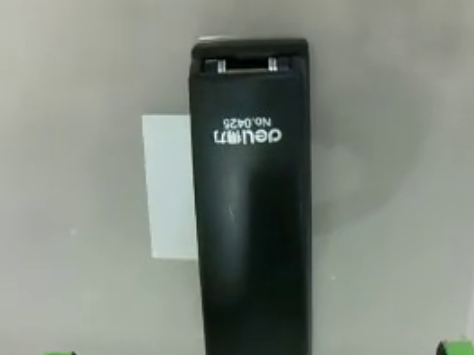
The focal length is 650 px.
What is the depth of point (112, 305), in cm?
22.1
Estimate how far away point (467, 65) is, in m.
0.18
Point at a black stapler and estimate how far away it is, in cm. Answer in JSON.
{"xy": [249, 253], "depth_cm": 15.8}
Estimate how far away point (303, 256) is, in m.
0.16
